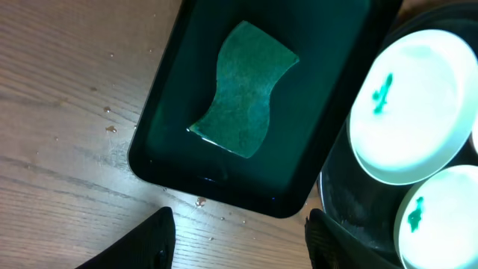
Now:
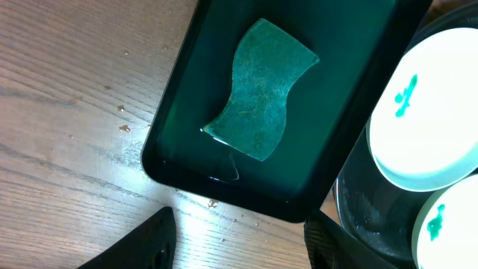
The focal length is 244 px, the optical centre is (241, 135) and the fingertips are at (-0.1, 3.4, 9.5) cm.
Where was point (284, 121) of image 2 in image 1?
[267, 119]
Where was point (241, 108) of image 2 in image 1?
[226, 107]
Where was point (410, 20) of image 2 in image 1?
[383, 22]
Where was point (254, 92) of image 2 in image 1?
[238, 91]
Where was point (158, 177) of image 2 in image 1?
[146, 176]
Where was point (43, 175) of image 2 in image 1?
[27, 178]
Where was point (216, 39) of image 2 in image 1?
[201, 41]
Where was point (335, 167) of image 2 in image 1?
[318, 163]
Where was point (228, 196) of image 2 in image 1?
[218, 195]
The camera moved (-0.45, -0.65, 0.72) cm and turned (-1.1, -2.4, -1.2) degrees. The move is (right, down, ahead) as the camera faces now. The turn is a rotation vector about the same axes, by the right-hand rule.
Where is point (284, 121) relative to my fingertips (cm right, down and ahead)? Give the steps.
In image 1: (267, 119)
Lens distortion: small
With the camera's turn undone = (267, 119) rotated by (1.1, 2.4, 1.2) degrees = (278, 115)
Shift in x = 278 − 284 = -6 px, too small to triangulate
Depth ≈ 24.4 cm
Right of the camera = (x − centre x) × depth / focal length = (284 − 241) × 24.4 / 244 = 4.3 cm
Down from the camera = (y − centre y) × depth / focal length = (121 − 135) × 24.4 / 244 = -1.4 cm
From the fingertips = (right, down, depth) − fingertips = (4.3, -1.4, 24.4) − (-0.1, 3.4, 9.5) = (4.4, -4.8, 14.9) cm
Between the fingers? no
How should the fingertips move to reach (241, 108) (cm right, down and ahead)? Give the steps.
In image 1: (226, 107)
Lens distortion: small
With the camera's turn undone = (226, 107) rotated by (1.1, 2.4, 1.2) degrees = (237, 102)
Shift in y = 102 − 108 = -6 px, too small to triangulate
Depth ≈ 22.8 cm
Right of the camera = (x − centre x) × depth / focal length = (241 − 241) × 22.8 / 244 = 0.0 cm
Down from the camera = (y − centre y) × depth / focal length = (108 − 135) × 22.8 / 244 = -2.5 cm
From the fingertips = (right, down, depth) − fingertips = (0.0, -2.5, 22.8) − (-0.1, 3.4, 9.5) = (0.1, -5.9, 13.3) cm
Between the fingers? no
